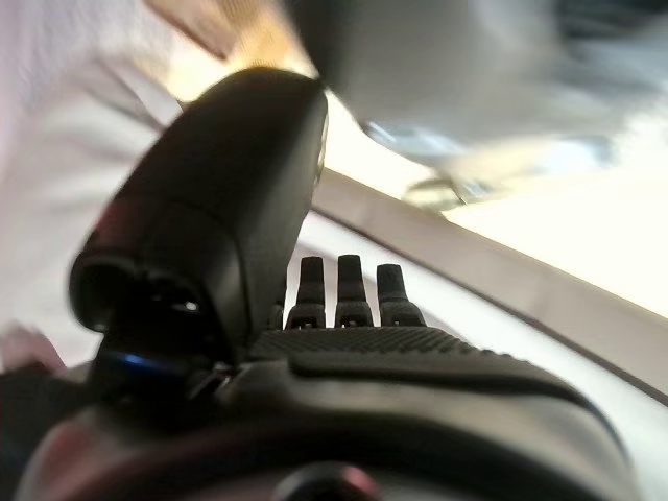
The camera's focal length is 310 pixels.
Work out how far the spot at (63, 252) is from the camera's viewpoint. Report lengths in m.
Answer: 0.453 meters.
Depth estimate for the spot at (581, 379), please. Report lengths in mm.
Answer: 398 millimeters.
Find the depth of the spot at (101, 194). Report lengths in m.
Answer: 0.469 meters.
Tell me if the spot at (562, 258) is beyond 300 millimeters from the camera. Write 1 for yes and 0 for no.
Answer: 1
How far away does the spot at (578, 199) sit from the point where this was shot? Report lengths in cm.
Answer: 49.9 centimeters.
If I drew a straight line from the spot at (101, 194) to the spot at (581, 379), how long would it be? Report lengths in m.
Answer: 0.704 meters.
